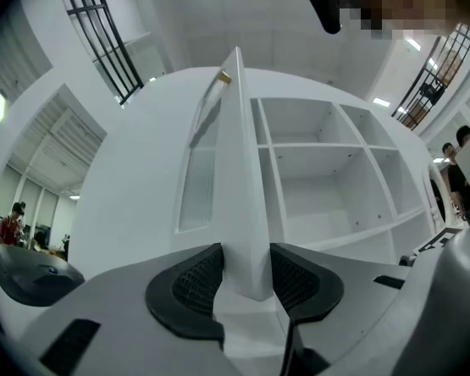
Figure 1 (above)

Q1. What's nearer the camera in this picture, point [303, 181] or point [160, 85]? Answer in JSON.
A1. {"value": "point [303, 181]"}

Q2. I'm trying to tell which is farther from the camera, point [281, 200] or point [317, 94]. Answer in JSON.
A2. {"value": "point [317, 94]"}

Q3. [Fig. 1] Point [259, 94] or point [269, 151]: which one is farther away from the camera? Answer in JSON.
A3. {"value": "point [259, 94]"}

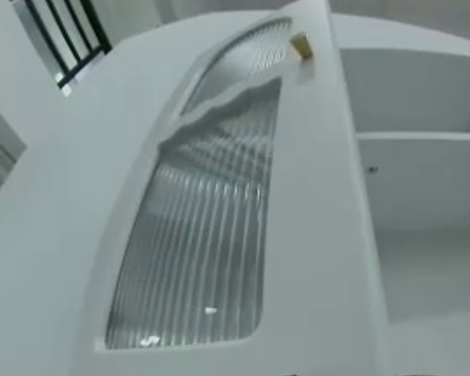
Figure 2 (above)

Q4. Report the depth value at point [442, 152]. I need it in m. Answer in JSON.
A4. {"value_m": 0.288}

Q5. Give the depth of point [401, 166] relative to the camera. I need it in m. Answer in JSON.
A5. {"value_m": 0.325}

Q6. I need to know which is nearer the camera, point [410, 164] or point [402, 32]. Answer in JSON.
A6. {"value": "point [410, 164]"}

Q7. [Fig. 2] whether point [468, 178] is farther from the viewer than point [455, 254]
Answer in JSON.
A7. {"value": false}

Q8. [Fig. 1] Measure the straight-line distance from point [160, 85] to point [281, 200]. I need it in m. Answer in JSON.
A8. {"value_m": 2.038}

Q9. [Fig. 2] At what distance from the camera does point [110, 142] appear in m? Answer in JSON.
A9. {"value_m": 1.005}

